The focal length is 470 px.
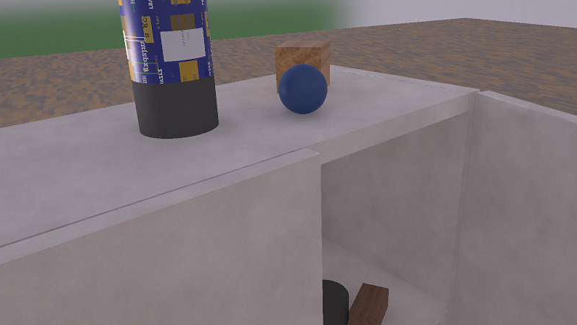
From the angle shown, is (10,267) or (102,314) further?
(102,314)

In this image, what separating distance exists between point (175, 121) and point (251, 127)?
0.057m

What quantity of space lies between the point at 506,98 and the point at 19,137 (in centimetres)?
39.6

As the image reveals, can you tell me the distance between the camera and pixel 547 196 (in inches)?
14.77

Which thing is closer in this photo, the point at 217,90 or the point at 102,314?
the point at 102,314

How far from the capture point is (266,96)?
0.447 metres

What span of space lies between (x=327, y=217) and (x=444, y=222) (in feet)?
0.617

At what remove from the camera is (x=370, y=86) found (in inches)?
18.39

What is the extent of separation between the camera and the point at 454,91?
438mm

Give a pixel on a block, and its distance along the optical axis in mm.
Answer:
(368, 309), 478 mm

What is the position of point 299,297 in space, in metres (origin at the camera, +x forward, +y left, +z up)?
(0.328, -0.008, -0.094)

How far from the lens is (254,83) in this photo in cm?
50.3

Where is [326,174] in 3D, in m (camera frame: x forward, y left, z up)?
(0.620, -0.050, -0.015)

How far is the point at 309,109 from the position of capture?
37.3 cm

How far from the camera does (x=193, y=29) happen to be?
1.056ft

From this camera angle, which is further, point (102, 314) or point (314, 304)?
point (314, 304)

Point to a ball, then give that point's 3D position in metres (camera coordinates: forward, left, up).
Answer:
[302, 89], at (0.362, -0.011, 0.056)

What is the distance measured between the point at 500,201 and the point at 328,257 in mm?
250

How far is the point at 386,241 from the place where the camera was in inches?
22.28
